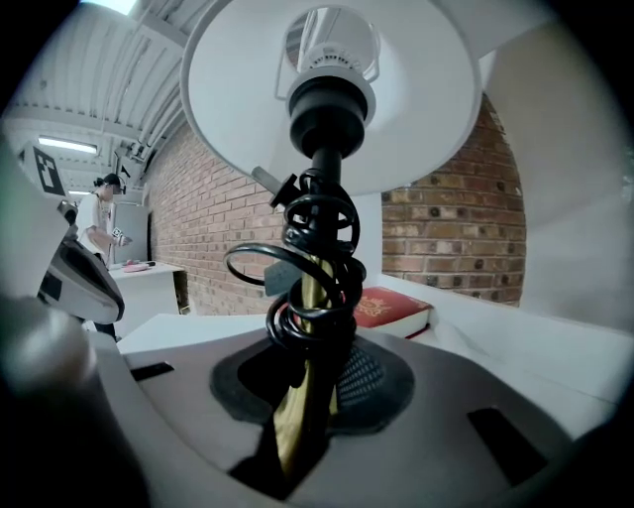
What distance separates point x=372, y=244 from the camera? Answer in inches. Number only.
15.5
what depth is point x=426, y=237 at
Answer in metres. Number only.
0.447
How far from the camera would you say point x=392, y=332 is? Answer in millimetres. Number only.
207
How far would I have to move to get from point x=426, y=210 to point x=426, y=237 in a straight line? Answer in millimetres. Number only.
92
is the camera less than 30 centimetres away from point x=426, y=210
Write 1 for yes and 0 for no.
0
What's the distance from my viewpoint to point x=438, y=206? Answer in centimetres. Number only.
42.4
